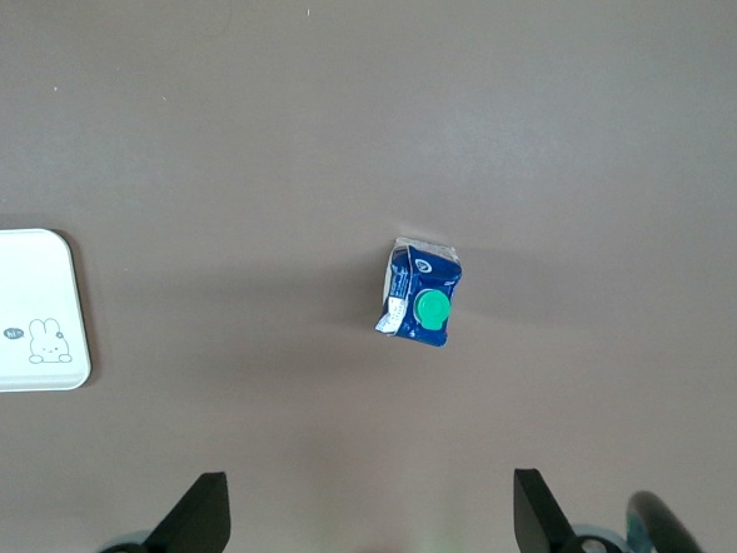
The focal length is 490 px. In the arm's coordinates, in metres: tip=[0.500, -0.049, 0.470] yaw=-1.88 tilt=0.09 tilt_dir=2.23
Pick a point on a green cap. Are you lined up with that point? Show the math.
Green cap: at (432, 305)
Where the gripper would land: (404, 310)
Offset right in the picture ≈ 0.025 m
Offset up in the picture ≈ 0.004 m
Picture right, in the arm's axes = (cos(yaw), sin(yaw)) = (cos(-1.88), sin(-1.88)) = (-0.304, -0.953)
Picture up, in the arm's axes = (-sin(yaw), cos(yaw)) = (0.953, -0.304)
Move = offset right · picture right + offset up · picture up = 0.025 · (-0.304, -0.953) + 0.004 · (0.953, -0.304) = (-0.004, -0.025) m
Target = tip + move = (0.500, -0.049) + (-0.004, -0.025) = (0.496, -0.074) m
Length of the move = √((-0.004)² + (-0.025)²) = 0.025 m
Lined up (within 0.02 m)? 0.025 ≥ 0.02, so no
